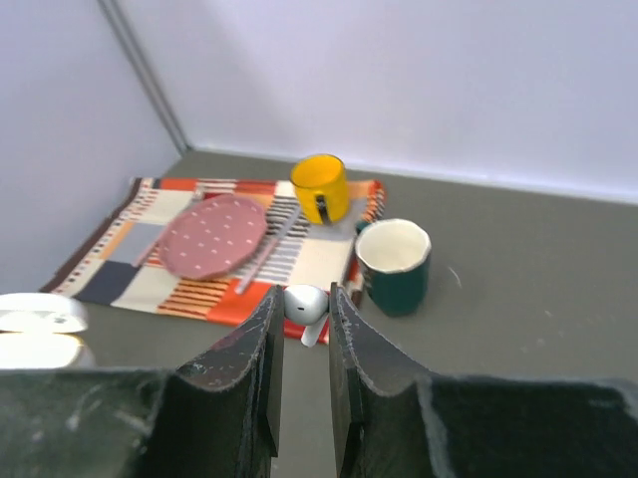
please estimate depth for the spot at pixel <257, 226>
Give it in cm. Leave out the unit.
67.3
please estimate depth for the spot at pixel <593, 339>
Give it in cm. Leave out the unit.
44.3
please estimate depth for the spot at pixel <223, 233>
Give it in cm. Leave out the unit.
68.5
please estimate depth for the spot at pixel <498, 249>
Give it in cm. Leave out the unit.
55.6
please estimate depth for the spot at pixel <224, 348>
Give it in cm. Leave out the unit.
8.8
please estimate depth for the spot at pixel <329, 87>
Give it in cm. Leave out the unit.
69.0
